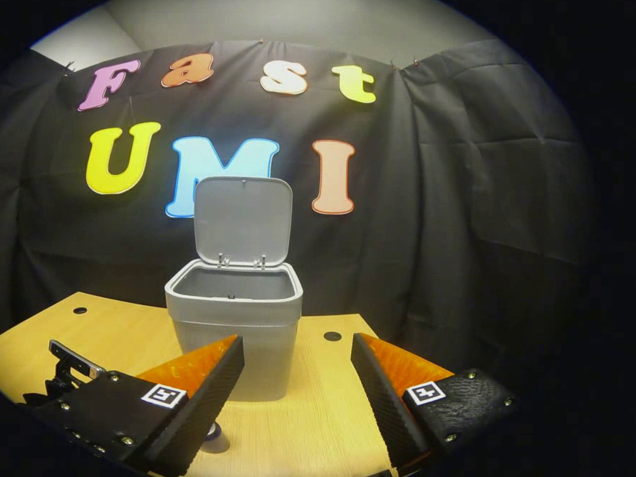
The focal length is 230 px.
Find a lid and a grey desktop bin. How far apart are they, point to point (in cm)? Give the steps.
Lid: pixel (243, 204), depth ≈ 44.2 cm
Grey desktop bin: pixel (233, 293), depth ≈ 47.9 cm
Difference across the image ≈ 21.8 cm
Depth difference = 47.9 − 44.2 = 3.7 cm
Distance = √(difference across the image² + depth difference²) = √(21.8² + 3.7²) = 22.1 cm
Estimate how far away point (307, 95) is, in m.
0.72
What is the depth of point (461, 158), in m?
0.67
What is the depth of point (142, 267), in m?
0.65
